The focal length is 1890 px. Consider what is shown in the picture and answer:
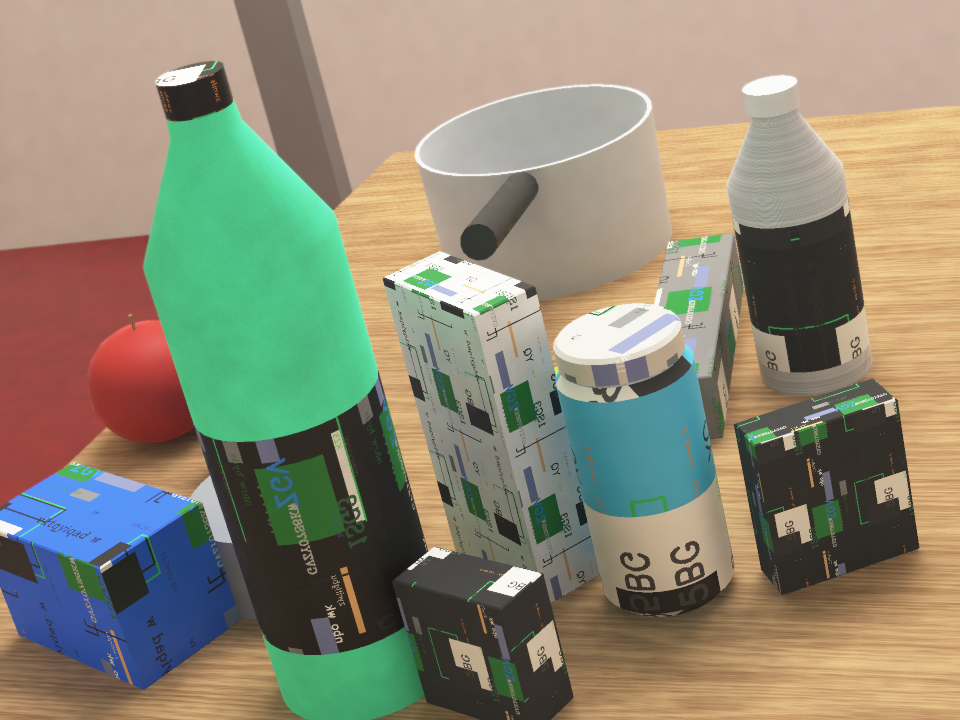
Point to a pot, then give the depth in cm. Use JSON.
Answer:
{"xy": [566, 201], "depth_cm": 126.4}

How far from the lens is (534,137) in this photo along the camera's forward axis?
1.416m

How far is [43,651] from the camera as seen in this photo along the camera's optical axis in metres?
1.021

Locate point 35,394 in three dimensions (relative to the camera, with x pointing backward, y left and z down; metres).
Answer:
(-3.698, 0.869, 0.067)

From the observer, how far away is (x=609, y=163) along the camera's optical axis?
1267 millimetres

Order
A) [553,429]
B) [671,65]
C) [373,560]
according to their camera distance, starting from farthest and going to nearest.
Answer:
[671,65] > [553,429] > [373,560]

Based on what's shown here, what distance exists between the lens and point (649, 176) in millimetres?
1301

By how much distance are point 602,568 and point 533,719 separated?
0.324ft

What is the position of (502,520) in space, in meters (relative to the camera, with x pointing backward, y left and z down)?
(-0.950, -0.011, 0.081)

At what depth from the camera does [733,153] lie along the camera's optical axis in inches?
57.78

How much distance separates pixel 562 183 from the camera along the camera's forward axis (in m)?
1.258

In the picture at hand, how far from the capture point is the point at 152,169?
432.6 cm

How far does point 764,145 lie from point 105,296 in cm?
321.6

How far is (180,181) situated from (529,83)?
319.9 cm

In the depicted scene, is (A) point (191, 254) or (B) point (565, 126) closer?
(A) point (191, 254)

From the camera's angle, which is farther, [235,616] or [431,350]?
[235,616]

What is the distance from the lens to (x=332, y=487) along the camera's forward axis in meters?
0.845

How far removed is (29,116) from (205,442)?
3667mm
